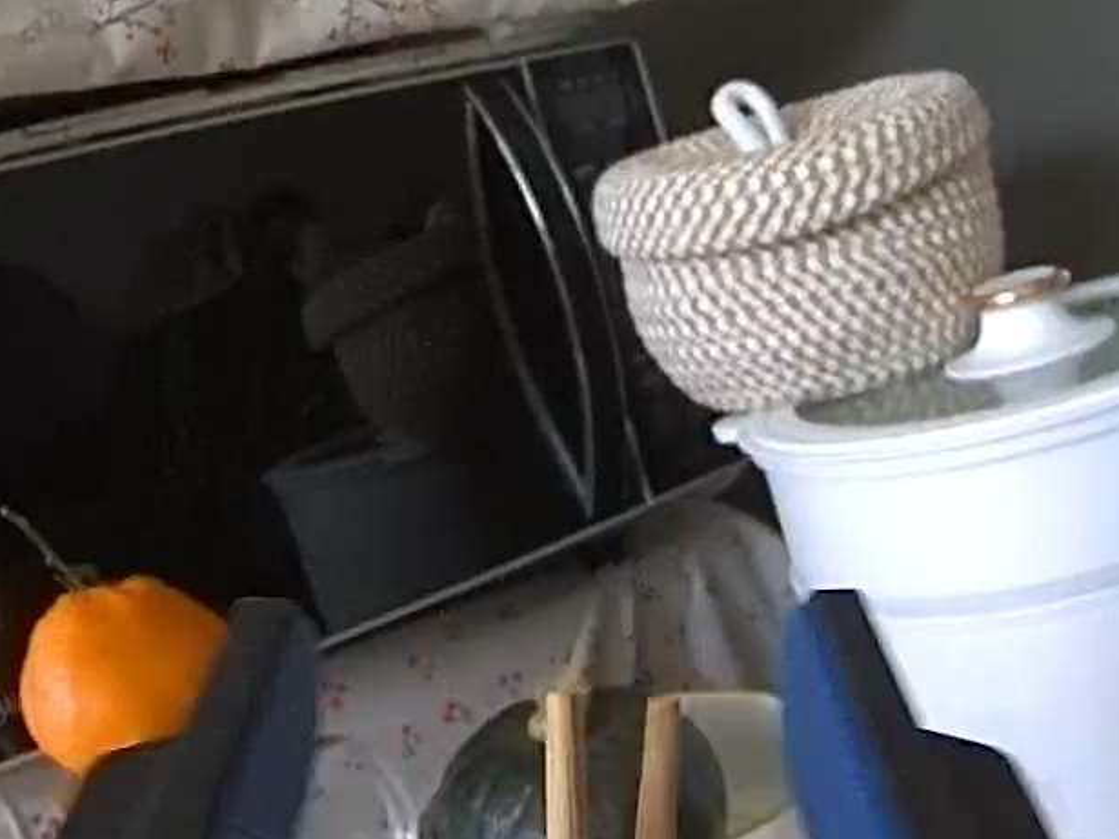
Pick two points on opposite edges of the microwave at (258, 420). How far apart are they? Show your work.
Actual span ≈ 26.7 cm
Edges: (138, 98), (341, 640)
Span in the image = √((341 − 138)² + (640 − 98)²) = 579 px
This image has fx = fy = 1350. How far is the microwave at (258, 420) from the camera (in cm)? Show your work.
Depth = focal length × actual span / span in the image = 1350 × 26.7 / 579 = 62.3 cm
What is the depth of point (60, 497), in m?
0.54
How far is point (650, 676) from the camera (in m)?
0.72
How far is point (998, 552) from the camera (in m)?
0.41
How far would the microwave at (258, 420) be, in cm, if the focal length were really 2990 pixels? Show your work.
Depth = focal length × actual span / span in the image = 2990 × 26.7 / 579 = 137.9 cm
